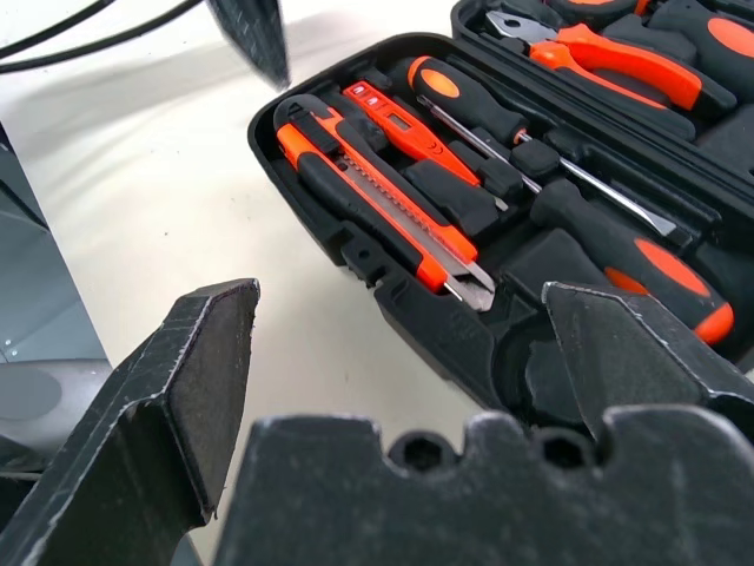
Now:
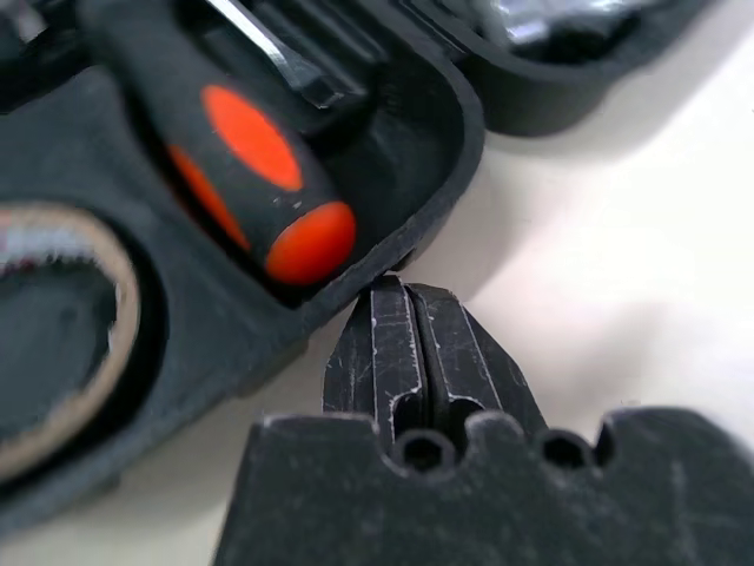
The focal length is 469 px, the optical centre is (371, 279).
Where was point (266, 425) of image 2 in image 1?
on the gripper
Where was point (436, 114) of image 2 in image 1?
[731, 249]
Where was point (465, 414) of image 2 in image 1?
on the gripper
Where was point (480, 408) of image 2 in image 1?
on the gripper
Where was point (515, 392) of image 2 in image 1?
on the gripper
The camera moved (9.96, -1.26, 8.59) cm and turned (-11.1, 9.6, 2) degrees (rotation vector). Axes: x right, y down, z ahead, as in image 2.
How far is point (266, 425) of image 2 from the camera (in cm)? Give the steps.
Match in image 1: it moves with the camera, so can't triangulate
Depth by eye ≈ 5.8 cm
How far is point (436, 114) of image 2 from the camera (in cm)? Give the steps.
Match in image 1: (731, 249)
Lens distortion: small
With the camera's turn undone = (731, 249) rotated by (11.1, -9.6, -2) degrees = (626, 153)
Shift in x = 626 − 436 = 190 px
Pixels from centre = 626 − 371 = 255 px
Depth = (focal length × move right − pixels from centre × move ahead) ÷ shift = (469 × 9.96 − 255 × 8.59) ÷ 190 = (4671.24 − 2190.45) ÷ 190 = 2480.79 ÷ 190 = 13.1 cm
